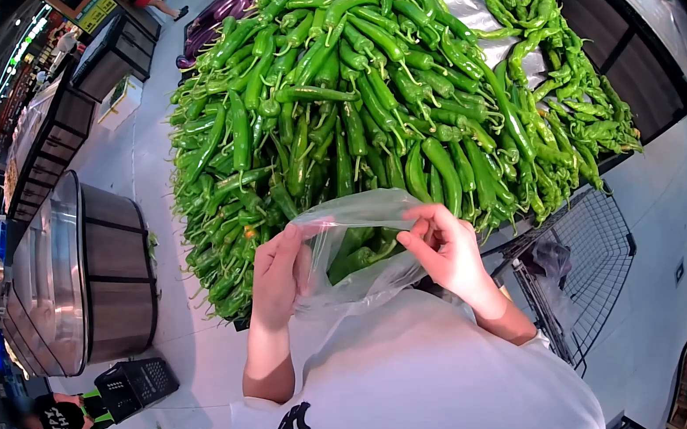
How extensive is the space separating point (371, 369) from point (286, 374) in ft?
0.53

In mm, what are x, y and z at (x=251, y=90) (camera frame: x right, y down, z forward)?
(-185, -256, 489)

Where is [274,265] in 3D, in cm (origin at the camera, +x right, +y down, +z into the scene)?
(-7.1, 5.2, 26.9)

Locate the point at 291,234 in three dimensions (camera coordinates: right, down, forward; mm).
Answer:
(-53, 20, 275)

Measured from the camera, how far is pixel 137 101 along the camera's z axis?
7.614ft

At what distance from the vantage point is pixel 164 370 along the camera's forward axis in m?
1.48

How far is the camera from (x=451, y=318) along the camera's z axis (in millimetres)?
342

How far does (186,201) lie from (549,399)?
745 mm

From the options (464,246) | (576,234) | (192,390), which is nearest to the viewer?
(464,246)

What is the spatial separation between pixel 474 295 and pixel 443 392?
124mm

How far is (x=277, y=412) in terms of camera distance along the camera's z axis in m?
0.28

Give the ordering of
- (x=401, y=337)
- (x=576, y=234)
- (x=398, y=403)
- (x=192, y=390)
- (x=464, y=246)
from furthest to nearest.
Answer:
(x=192, y=390) → (x=576, y=234) → (x=401, y=337) → (x=464, y=246) → (x=398, y=403)

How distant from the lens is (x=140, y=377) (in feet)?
4.04

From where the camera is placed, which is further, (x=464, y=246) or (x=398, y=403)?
(x=464, y=246)

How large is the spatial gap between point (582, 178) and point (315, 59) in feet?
2.51

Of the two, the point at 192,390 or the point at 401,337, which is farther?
the point at 192,390

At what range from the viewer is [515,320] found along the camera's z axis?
1.103 feet

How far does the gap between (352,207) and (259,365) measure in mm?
246

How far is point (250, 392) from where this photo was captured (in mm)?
338

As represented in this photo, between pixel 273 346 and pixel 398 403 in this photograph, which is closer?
pixel 398 403

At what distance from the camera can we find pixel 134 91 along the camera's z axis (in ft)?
7.57

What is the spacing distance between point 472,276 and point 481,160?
30.6 centimetres

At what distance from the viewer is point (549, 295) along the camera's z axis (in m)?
0.80
